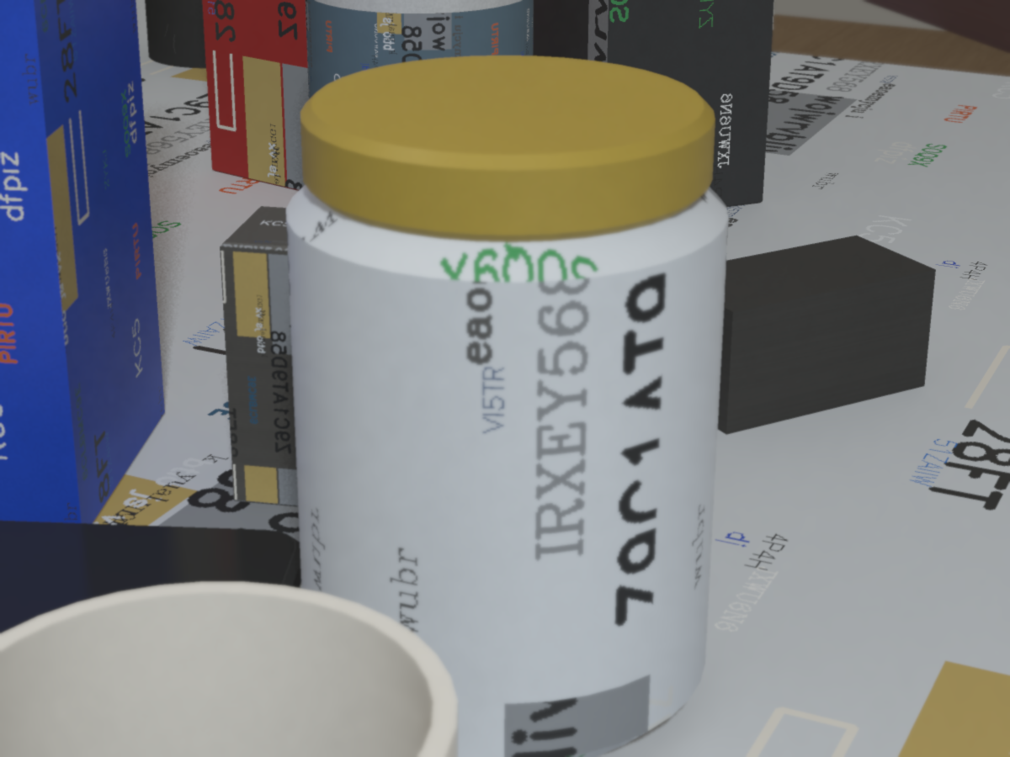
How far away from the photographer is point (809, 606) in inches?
16.23

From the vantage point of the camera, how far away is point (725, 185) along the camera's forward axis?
0.670 m

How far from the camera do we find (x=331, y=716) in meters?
0.264

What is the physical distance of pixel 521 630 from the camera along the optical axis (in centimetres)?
33.6

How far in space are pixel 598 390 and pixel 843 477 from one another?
166mm

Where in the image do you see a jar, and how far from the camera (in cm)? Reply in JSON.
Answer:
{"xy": [514, 382], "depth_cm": 31.8}

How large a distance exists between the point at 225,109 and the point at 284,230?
0.271 metres

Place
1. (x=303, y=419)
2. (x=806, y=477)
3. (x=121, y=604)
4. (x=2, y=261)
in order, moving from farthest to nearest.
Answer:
(x=806, y=477), (x=2, y=261), (x=303, y=419), (x=121, y=604)

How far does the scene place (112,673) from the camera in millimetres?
261

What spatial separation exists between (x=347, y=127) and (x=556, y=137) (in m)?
0.036

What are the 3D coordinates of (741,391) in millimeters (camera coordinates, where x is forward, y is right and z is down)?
(492, 61, 3)

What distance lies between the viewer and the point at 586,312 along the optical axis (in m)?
0.316

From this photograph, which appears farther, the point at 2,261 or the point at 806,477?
the point at 806,477

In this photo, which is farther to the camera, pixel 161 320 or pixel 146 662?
pixel 161 320

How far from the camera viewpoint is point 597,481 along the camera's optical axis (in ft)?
1.078

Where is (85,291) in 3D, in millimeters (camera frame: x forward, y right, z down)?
(432, -95, -20)

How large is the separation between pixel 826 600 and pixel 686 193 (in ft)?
0.412

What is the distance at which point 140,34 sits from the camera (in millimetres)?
925
